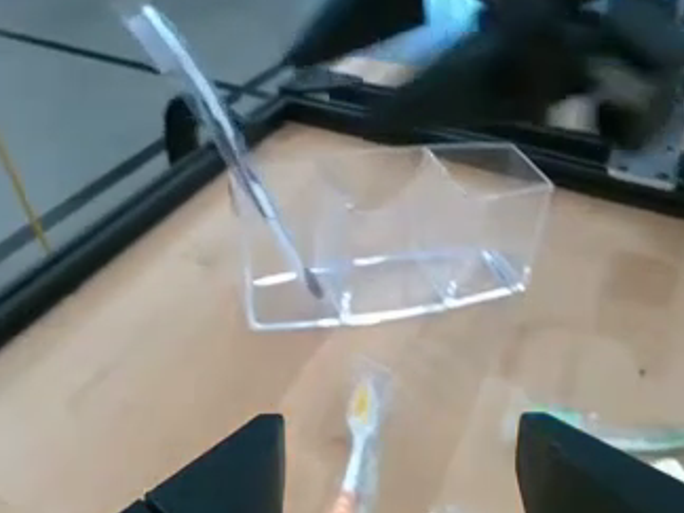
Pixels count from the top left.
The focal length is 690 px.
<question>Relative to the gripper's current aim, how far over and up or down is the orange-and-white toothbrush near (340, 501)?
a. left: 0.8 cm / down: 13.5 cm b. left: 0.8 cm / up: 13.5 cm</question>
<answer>a. left: 0.8 cm / down: 13.5 cm</answer>
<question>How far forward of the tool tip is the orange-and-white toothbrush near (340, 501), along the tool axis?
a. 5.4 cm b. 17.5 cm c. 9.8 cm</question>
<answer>b. 17.5 cm</answer>
